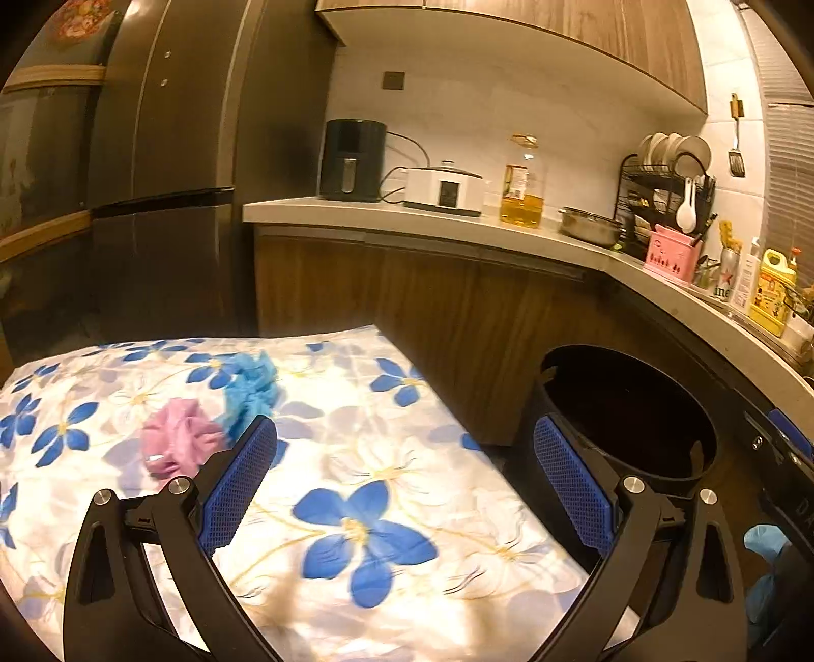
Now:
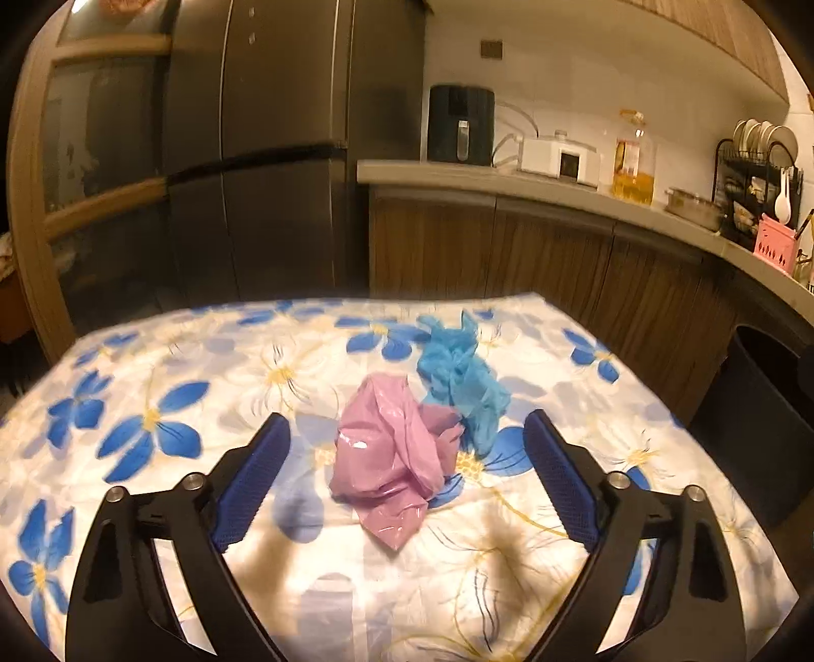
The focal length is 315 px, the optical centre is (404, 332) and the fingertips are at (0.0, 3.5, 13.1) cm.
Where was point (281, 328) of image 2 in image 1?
[149, 363]
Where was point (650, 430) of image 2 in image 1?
[422, 450]
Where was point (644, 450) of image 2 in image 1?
[399, 468]
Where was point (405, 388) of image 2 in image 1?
[191, 409]
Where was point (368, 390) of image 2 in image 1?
[164, 407]
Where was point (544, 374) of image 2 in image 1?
[333, 400]
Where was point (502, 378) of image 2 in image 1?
[288, 403]
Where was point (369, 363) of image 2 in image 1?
[197, 391]
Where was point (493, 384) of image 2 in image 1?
[260, 407]
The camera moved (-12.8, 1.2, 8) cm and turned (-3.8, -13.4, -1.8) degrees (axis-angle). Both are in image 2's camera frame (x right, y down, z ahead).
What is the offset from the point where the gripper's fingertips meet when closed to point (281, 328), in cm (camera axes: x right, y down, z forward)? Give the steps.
Match in image 1: (149, 363)
Lens distortion: too large to triangulate
Estimated depth ≈ 29.6 cm
Right of the camera ≈ -12.3 cm
Down from the camera ≈ -0.5 cm
From the fingertips = (right, down, depth) - fingertips = (-12.3, -0.5, 29.6) - (0.0, 3.5, 13.1) = (-12.3, -4.0, 16.5) cm
Between the fingers? no
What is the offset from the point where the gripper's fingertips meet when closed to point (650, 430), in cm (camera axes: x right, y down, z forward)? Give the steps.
Match in image 1: (422, 450)
Lens distortion: too large to triangulate
Estimated depth ≈ 19.6 cm
Right of the camera ≈ 20.7 cm
Down from the camera ≈ 8.2 cm
From the fingertips = (right, down, depth) - fingertips = (20.7, 8.2, 19.6) - (0.0, 3.5, 13.1) = (20.7, 4.7, 6.5) cm
Between the fingers? no
